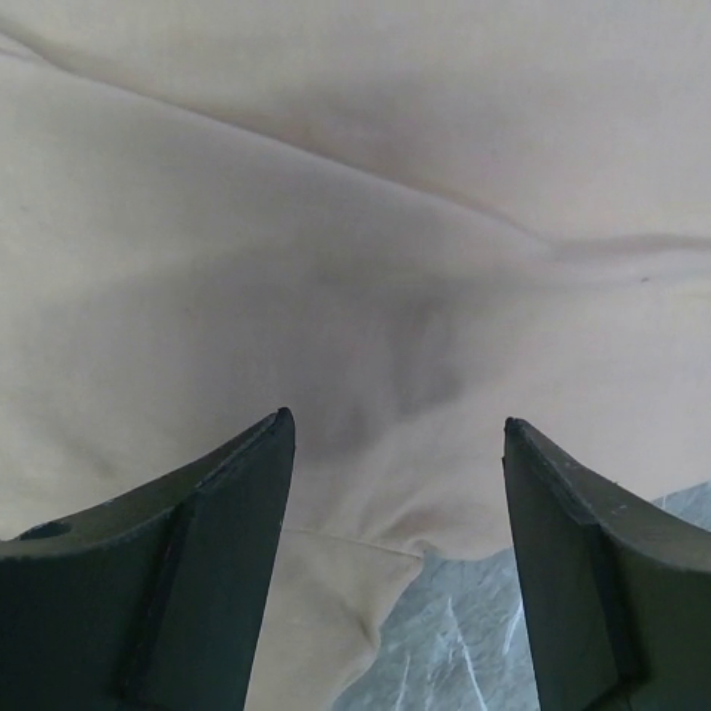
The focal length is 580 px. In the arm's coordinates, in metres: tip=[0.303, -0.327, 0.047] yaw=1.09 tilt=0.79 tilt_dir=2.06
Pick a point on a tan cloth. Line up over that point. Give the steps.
Tan cloth: pixel (597, 221)
Where the gripper would land: (348, 394)
Gap right in the image ≈ 0.094 m
Gap up in the image ≈ 0.050 m
Image right, in the arm's axes = (cos(yaw), sin(yaw)) = (cos(1.09), sin(1.09)) = (0.462, 0.887)
Image up, in the arm's axes = (-sin(yaw), cos(yaw)) = (-0.887, 0.462)
Move = gap right · image right + gap up · image up = 0.094 · (0.462, 0.887) + 0.050 · (-0.887, 0.462) = (-0.001, 0.106) m
New position = tip + move = (0.303, -0.327) + (-0.001, 0.106) = (0.302, -0.221) m
Length of the move = √((-0.001)² + 0.106²) = 0.106 m
Lined up already (within 0.02 m)? 0.106 ≥ 0.02, so no
